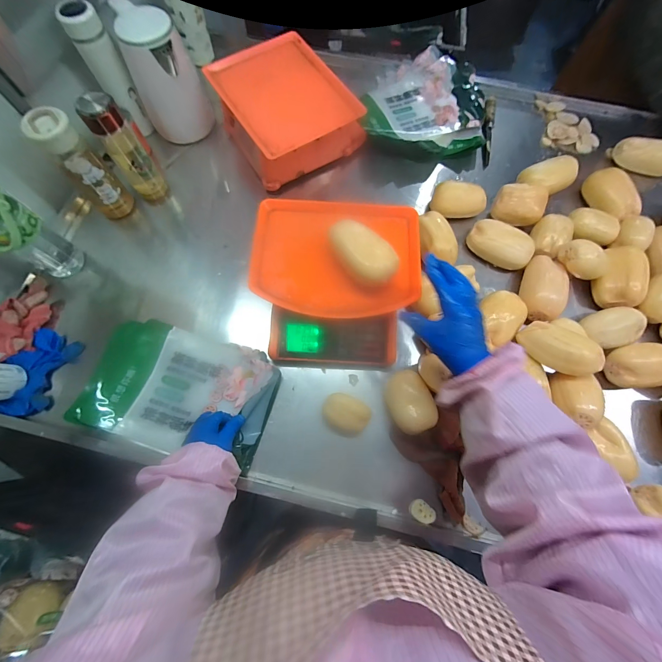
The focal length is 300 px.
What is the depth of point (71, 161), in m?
0.57
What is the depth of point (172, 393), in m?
0.53
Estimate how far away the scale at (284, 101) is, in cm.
69.9
